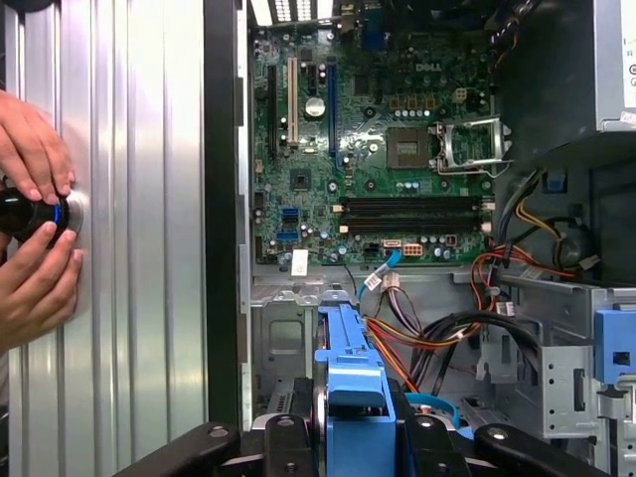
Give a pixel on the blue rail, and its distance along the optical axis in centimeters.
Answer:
[350,373], 12.6 centimeters

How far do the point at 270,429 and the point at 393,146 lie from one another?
13.45 inches

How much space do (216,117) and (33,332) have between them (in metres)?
0.326

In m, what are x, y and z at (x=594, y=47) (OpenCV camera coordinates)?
(0.186, -0.132, 0.261)

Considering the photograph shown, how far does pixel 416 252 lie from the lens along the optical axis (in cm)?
39.1

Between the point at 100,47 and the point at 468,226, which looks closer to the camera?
the point at 468,226

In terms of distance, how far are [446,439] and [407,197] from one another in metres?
0.317

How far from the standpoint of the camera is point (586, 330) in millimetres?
260

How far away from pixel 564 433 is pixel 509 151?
0.249m

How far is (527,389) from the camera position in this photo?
0.341m

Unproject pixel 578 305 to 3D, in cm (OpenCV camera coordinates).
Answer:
(18.0, 4.3, 26.8)

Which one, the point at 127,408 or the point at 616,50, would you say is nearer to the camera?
the point at 616,50

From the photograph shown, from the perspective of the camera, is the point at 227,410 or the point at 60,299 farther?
the point at 60,299

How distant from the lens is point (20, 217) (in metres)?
0.375

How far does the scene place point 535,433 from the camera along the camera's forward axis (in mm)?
329

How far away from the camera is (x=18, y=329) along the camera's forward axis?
389 mm

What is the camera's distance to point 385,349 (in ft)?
1.158

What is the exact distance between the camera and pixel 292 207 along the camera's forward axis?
1.316 ft
